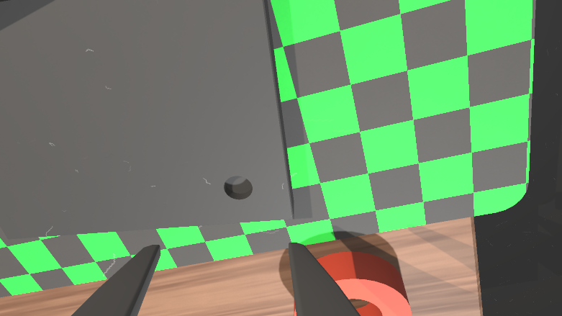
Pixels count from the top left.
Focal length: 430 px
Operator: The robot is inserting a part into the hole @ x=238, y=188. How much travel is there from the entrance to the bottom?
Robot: Approx. 5 millimeters
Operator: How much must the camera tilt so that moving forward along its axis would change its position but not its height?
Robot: Approx. 58 degrees
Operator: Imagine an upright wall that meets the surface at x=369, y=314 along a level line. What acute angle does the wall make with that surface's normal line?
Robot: Approx. 90 degrees
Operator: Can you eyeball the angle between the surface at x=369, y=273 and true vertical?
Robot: Approx. 0 degrees
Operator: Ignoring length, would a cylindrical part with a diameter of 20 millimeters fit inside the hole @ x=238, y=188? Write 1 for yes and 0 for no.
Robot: 0
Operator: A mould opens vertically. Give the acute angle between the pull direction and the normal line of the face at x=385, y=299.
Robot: Approx. 0 degrees
